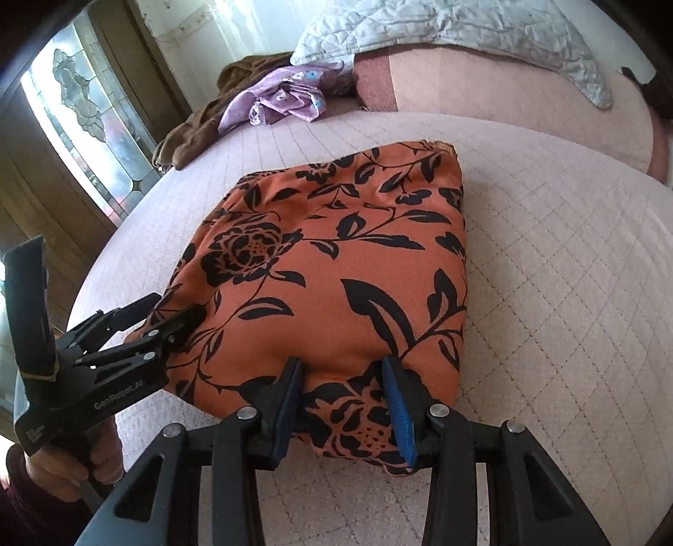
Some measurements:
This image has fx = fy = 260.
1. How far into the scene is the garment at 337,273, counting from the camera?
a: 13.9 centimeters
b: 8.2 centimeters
a
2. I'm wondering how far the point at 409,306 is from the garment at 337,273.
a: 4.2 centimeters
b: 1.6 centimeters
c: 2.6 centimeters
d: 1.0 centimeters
a
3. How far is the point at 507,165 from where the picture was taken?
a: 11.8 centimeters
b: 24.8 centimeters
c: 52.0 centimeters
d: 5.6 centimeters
b
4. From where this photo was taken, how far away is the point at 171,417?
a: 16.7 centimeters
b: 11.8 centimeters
a
